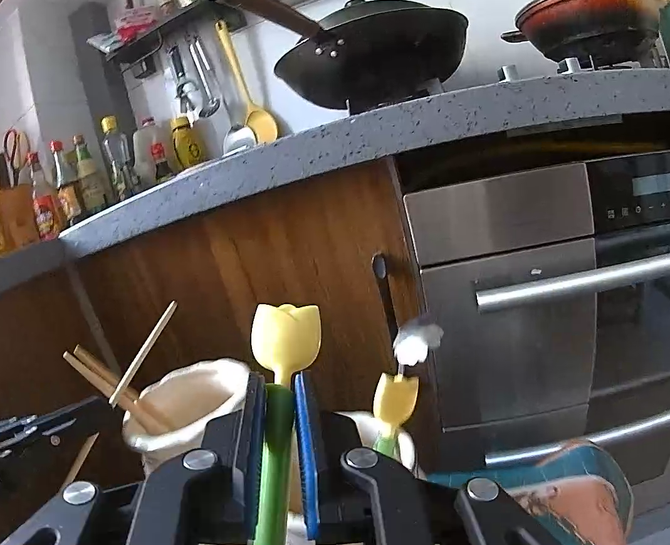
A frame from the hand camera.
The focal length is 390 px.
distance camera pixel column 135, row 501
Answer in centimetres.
about 6.1 cm
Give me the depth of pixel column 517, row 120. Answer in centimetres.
about 30.1 cm
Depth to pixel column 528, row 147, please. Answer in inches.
about 16.0 in
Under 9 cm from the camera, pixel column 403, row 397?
no
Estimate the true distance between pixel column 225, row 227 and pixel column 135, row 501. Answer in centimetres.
about 38.2 cm
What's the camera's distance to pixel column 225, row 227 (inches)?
about 16.6 in
